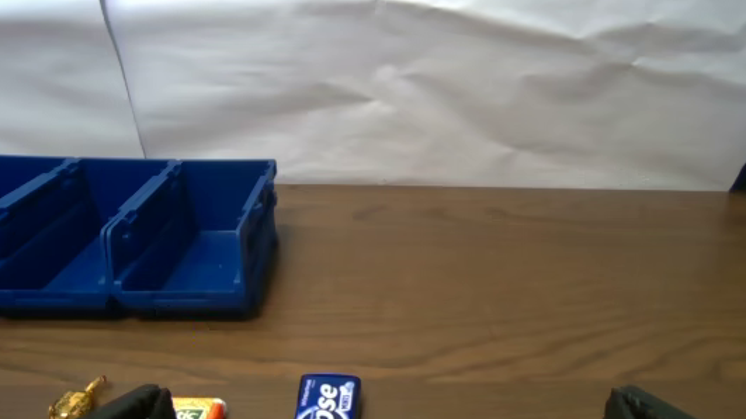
> Toward the blue tray near column 193, row 239 in the image: is the gold candy moved up or down?
Up
> what sideways direction should the gold candy move in to be centred in the image horizontally?
Right
> Against the blue tray near column 193, row 239 as a reference, what is the depth of the gold candy relative to the camera? Answer farther or closer.
Closer
> Seen in this image, does the blue tray near column 193, row 239 lie left or right of the gripper?
Left
